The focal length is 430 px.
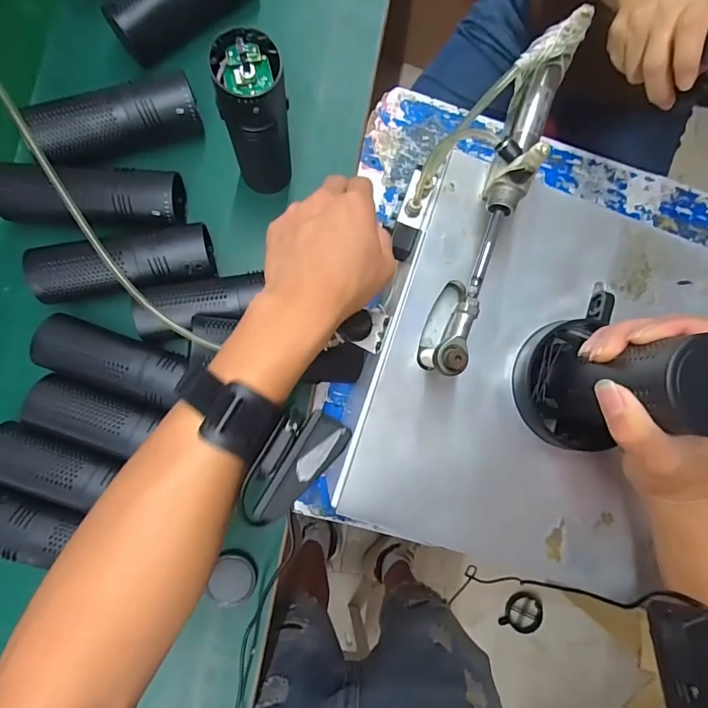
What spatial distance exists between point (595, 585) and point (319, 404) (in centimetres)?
29.4

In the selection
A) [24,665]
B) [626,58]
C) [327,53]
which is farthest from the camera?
[327,53]

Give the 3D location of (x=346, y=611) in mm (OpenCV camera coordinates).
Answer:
(-19, 684, 1149)

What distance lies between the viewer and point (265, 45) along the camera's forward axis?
0.330 meters

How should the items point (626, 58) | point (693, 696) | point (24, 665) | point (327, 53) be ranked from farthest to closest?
point (327, 53), point (626, 58), point (693, 696), point (24, 665)

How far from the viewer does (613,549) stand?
0.336 meters

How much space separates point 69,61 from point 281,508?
0.530 metres

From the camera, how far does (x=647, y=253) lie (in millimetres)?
359

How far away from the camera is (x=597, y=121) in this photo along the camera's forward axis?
0.746 meters

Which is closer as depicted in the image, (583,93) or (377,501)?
(377,501)

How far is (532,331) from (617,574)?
198 millimetres

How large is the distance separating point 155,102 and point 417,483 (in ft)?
1.404

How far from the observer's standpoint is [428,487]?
0.323 m

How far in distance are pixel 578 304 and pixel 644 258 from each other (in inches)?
2.82

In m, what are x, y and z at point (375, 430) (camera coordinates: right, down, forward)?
(0.016, 0.057, 0.323)

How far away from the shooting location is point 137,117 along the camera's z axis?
0.421m

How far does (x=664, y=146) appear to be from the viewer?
0.730 m

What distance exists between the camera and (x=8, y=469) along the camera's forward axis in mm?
394

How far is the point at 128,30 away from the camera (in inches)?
16.72

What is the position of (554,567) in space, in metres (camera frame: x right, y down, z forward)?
(0.153, 0.163, 0.329)

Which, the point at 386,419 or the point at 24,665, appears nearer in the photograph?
the point at 24,665

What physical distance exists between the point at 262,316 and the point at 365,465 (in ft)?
0.461

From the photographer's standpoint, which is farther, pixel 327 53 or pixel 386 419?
pixel 327 53
